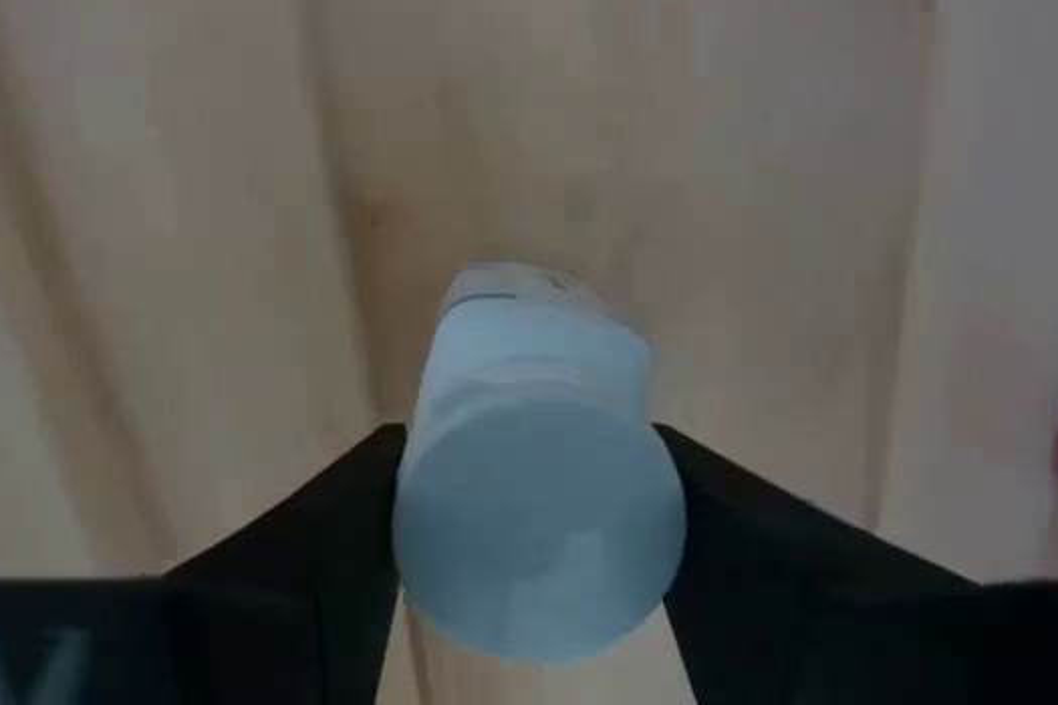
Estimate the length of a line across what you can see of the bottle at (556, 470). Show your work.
Physical size: about 3.6 cm
Opposite edges: (410, 435), (684, 502)
Size in pixels = sqrt((684 - 410)^2 + (502 - 435)^2) = 282 px
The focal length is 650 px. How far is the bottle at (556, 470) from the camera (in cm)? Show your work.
Distance from the camera = focal length * physical size / size in pixels = 650 * 3.6 / 282 = 8.3 cm
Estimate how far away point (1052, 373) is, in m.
0.175
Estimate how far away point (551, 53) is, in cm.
15.1
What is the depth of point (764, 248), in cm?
16.5
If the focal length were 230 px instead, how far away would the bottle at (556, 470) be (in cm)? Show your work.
Distance from the camera = focal length * physical size / size in pixels = 230 * 3.6 / 282 = 2.9 cm
